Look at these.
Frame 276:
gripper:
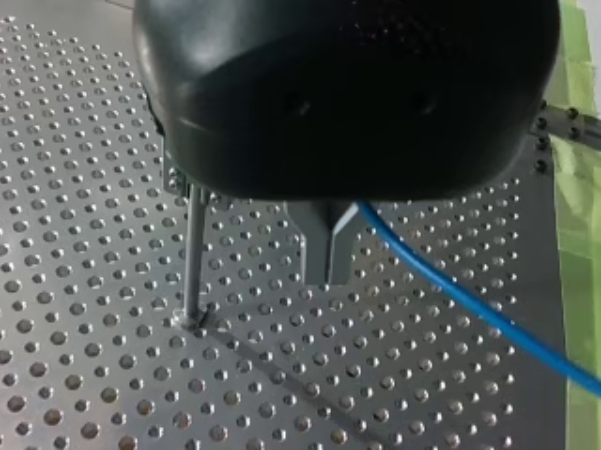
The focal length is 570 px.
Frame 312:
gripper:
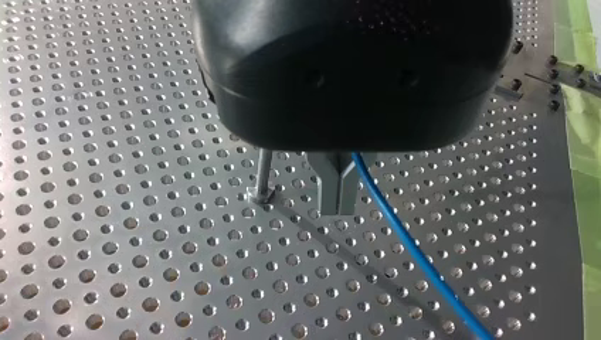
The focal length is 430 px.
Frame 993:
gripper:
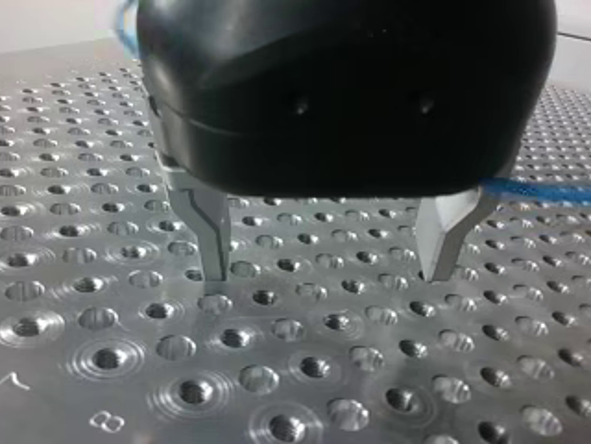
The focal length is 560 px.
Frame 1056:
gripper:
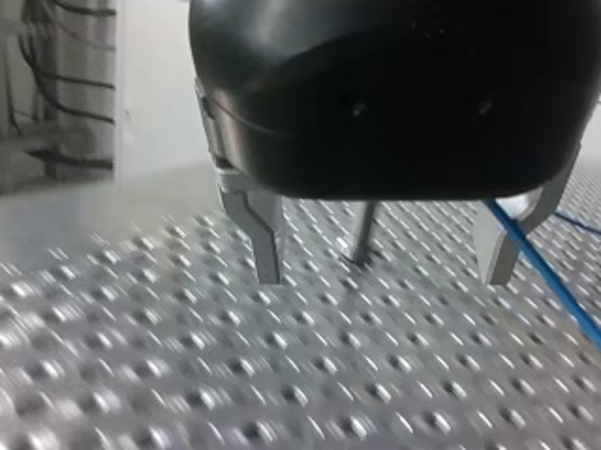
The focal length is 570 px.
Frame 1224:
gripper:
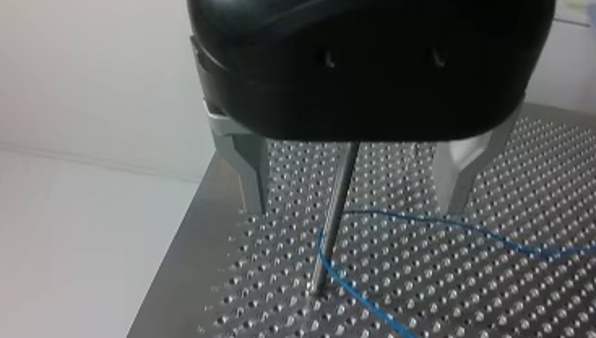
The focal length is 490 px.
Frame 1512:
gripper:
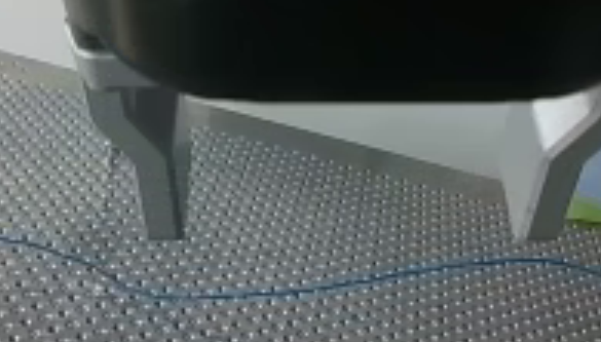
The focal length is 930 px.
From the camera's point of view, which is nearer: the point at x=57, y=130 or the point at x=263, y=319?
the point at x=263, y=319
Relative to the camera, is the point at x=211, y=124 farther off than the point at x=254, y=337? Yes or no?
yes
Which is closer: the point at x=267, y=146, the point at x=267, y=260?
the point at x=267, y=260
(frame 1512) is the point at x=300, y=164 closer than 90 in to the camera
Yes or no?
yes
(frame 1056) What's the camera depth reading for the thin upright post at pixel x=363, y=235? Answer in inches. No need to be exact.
11 in
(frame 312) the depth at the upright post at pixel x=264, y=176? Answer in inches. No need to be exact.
11 in
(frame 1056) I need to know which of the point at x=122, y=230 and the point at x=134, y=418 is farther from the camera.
the point at x=122, y=230
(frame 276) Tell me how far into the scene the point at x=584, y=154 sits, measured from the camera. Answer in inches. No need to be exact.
19 in
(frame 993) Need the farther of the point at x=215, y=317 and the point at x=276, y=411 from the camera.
the point at x=215, y=317
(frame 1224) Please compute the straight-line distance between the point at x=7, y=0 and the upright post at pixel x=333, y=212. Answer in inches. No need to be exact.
51 in
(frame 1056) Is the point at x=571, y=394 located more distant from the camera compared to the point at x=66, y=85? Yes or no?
no
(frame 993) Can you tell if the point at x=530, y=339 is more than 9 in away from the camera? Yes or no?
no
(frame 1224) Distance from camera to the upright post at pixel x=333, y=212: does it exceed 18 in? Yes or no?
no
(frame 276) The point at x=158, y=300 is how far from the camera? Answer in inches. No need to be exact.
13 in
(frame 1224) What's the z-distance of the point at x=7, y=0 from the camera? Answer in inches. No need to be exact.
51 in
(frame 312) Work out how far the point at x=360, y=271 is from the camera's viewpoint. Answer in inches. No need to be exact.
11 in
